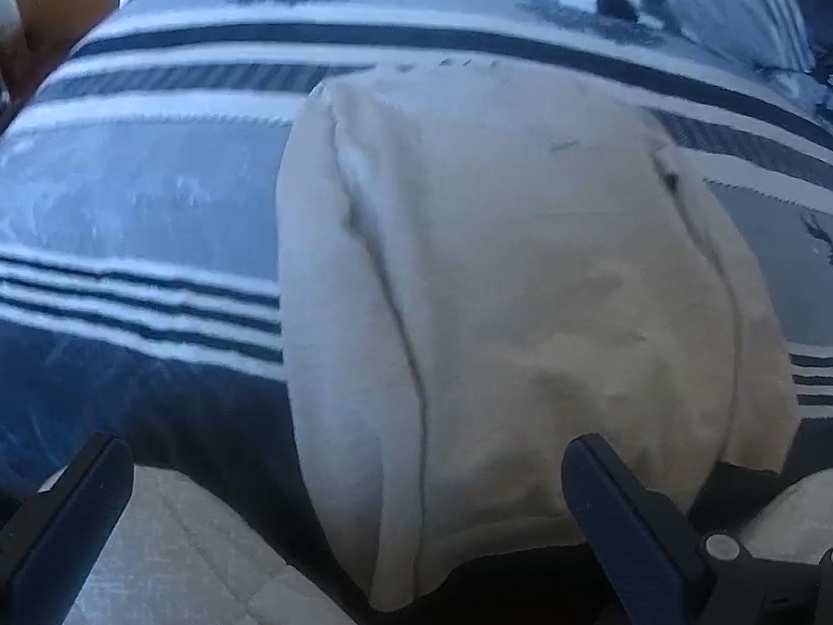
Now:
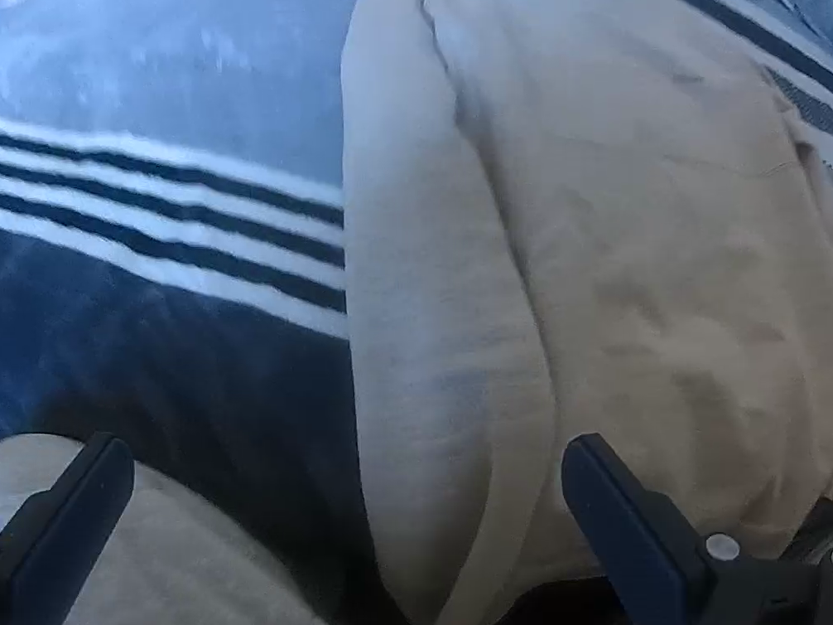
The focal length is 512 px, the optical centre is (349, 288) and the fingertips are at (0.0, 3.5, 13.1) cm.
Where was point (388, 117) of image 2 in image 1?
[306, 228]
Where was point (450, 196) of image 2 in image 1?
[346, 280]
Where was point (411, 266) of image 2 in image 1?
[322, 329]
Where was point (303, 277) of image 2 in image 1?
[255, 344]
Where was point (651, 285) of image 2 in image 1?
[516, 318]
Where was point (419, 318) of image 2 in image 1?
[329, 362]
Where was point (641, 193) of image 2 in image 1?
[505, 252]
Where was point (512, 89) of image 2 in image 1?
[396, 193]
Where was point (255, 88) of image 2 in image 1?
[216, 215]
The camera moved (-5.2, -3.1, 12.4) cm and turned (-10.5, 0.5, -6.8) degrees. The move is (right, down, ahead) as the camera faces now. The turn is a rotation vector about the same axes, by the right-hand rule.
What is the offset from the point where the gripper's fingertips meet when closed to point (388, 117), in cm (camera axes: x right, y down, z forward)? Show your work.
In image 1: (306, 228)
Lens distortion: small
Corrected for the turn = (306, 228) rotated by (10.5, -0.5, 6.8) degrees = (313, 125)
Shift in x = 313 - 388 = -75 px
Pixels from centre = 313 - 349 = -36 px
Depth = (focal length × move right - pixels from centre × move ahead) / shift = (512 × (-5.2) - (-36) × 12.4) / (-75) = (-2662.4 - (-446.4)) / (-75) = -2216 / (-75) = 29.5 cm
Right of the camera ≈ 2.3 cm
Down from the camera ≈ -10.3 cm
From the fingertips = (right, down, depth) - fingertips = (2.3, -10.3, 29.5) - (0.0, 3.5, 13.1) = (2.3, -13.8, 16.4) cm
Is that point where the fingertips would close? no
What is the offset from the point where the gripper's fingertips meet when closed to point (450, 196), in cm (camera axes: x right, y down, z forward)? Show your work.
In image 1: (346, 280)
Lens distortion: small
Corrected for the turn = (346, 280) rotated by (10.5, -0.5, 6.8) degrees = (348, 184)
Shift in x = 348 - 450 = -102 px
Pixels from centre = 348 - 349 = -1 px
Depth = (focal length × move right - pixels from centre × move ahead) / shift = (512 × (-5.2) - (-1) × 12.4) / (-102) = (-2662.4 - (-12.4)) / (-102) = -2650 / (-102) = 26.0 cm
Right of the camera = (x - centre x) × depth / focal length = (450 - 349) × 26.0 / 512 = 5.1 cm
Down from the camera = (y - centre y) × depth / focal length = (196 - 288) × 26.0 / 512 = -4.7 cm
From the fingertips = (right, down, depth) - fingertips = (5.1, -4.7, 26.0) - (0.0, 3.5, 13.1) = (5.1, -8.2, 12.9) cm
Is that point where the fingertips would close? no
